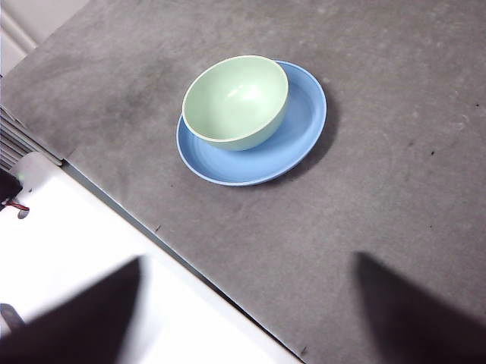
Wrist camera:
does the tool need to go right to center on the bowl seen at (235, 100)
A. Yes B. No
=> B
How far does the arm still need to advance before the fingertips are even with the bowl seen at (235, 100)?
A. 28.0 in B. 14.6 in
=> B
